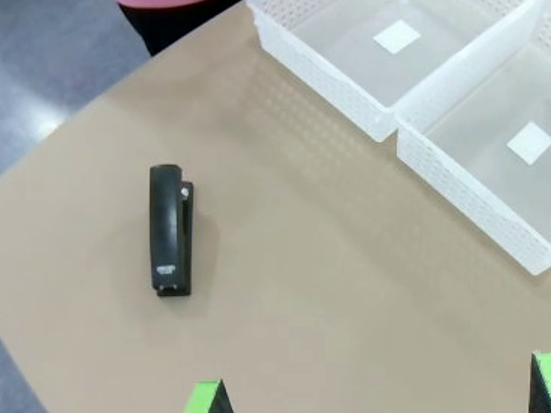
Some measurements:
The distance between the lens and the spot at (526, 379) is 0.45 meters.
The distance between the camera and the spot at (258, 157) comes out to 0.57 meters.
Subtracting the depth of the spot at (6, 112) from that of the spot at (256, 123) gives -1.21 meters.
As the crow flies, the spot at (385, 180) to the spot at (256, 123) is 0.15 meters.
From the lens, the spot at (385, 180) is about 0.55 meters away.
